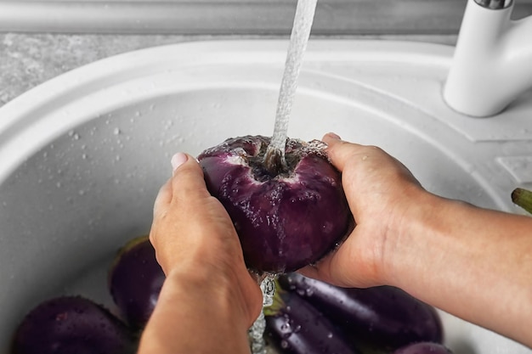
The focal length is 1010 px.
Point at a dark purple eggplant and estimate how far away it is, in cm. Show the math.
Location: (370, 312)
Opposite edges: (279, 282), (442, 333)
Span in the image = √((442 - 279)² + (333 - 282)²) = 171 px
Actual span ≈ 14.0 cm
Distance from the camera = focal length × actual span / span in the image = 1010 × 14.0 / 171 = 82.7 cm
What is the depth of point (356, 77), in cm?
85.7
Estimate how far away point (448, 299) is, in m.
0.646
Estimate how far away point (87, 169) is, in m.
0.844
